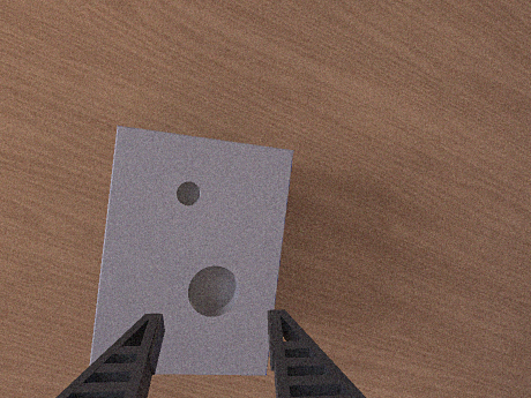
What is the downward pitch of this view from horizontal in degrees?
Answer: 75
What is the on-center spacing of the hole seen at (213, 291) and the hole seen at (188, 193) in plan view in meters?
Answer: 0.04
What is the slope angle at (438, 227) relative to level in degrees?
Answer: 0
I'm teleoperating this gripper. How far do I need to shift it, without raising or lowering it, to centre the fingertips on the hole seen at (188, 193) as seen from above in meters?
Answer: 0.03
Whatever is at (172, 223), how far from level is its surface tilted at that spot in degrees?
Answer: 0
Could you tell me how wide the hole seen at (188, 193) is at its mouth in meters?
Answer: 0.01
